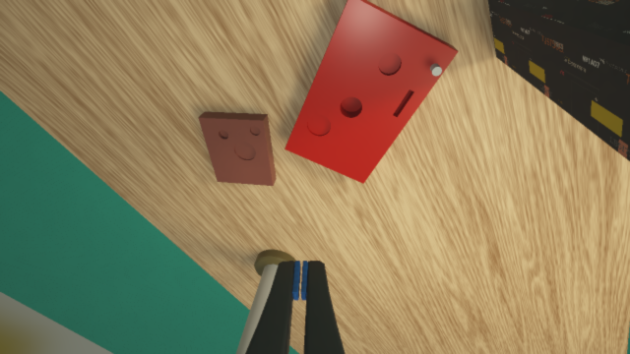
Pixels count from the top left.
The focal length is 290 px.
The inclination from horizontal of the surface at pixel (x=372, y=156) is 0°.
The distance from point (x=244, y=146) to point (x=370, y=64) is 8 inches.
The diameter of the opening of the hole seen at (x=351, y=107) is 1 inch.
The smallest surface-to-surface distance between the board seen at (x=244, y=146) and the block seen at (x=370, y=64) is 1 inch.
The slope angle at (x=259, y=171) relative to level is 0°.
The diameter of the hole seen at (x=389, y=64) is 1 inch.
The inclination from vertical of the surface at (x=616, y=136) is 0°.
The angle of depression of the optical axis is 52°.
